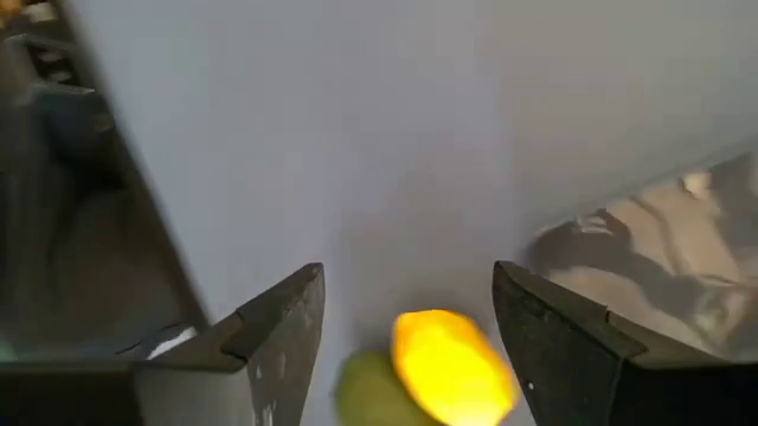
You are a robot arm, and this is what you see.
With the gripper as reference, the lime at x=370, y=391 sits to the left.
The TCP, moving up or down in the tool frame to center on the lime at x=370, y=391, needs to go 11.8 centimetres down.
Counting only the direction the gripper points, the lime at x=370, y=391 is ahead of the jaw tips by 7.5 centimetres.
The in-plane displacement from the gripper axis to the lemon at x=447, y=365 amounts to 2.5 centimetres right and 9.0 centimetres down.
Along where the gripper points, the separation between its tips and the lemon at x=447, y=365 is 6.6 centimetres.
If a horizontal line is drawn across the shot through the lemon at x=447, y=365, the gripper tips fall above it.
